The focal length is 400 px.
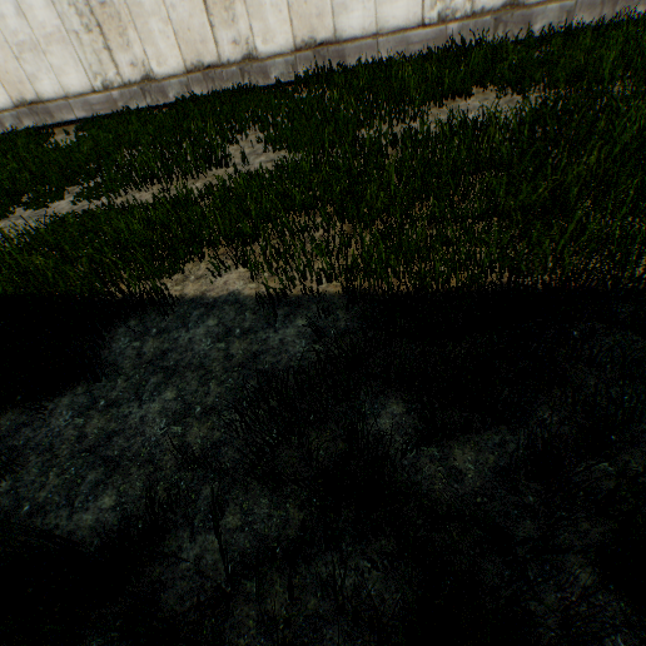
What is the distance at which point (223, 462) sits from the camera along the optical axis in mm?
2672

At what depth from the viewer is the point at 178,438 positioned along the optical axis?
10.3 feet

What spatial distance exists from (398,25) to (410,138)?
6715 mm

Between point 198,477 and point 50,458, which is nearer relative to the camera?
point 198,477

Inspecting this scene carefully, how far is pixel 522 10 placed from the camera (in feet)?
36.0

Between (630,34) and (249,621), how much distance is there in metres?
12.1

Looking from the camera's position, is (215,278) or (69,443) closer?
(69,443)

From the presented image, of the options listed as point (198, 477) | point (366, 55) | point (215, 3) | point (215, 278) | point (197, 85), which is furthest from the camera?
point (197, 85)

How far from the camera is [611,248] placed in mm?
3870

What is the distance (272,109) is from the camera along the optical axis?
1016 cm

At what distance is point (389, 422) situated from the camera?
2937mm

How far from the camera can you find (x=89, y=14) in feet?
42.0

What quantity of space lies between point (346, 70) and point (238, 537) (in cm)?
1275

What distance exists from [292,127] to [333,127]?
45.6 inches

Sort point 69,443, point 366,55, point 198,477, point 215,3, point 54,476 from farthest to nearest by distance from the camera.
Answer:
point 215,3
point 366,55
point 69,443
point 54,476
point 198,477

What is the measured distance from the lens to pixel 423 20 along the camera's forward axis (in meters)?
11.5

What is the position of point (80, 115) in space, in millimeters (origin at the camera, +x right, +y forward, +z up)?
(-8886, 14883, 7509)

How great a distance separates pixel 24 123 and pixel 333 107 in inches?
532

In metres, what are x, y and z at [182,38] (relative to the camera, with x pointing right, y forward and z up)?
(-4.35, 12.75, 8.67)

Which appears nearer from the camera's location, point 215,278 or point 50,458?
point 50,458

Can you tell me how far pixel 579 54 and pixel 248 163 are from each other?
7140mm

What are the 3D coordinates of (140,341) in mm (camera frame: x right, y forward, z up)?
(-1951, 4210, -210)

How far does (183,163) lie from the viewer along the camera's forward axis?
25.4 ft
